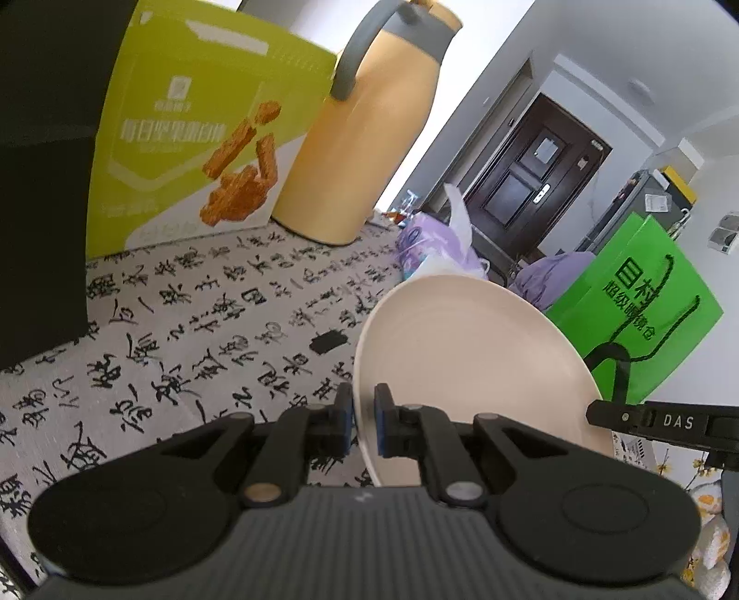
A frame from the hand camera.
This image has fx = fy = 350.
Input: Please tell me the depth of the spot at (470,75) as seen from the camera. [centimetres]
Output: approximately 209.6 cm
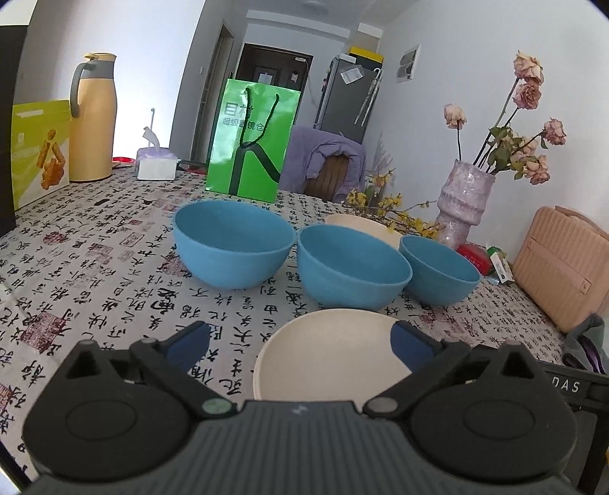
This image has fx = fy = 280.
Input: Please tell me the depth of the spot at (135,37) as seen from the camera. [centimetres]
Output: approximately 195.4 cm
